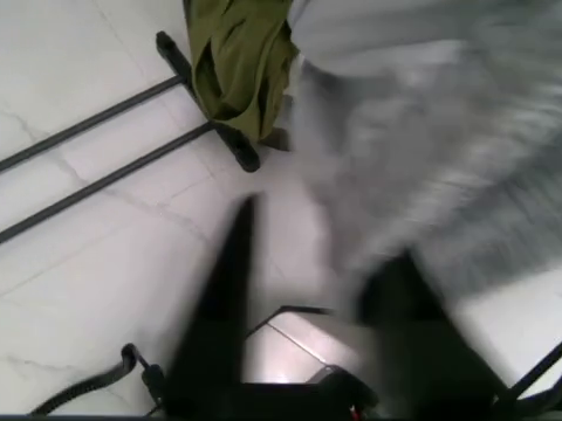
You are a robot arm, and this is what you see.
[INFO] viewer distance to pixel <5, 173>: 30 in.
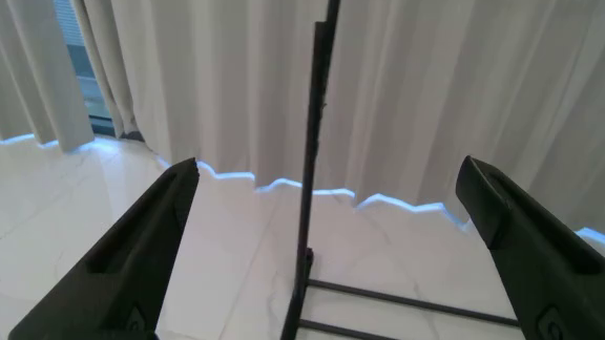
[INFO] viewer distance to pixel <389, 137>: 51 in.
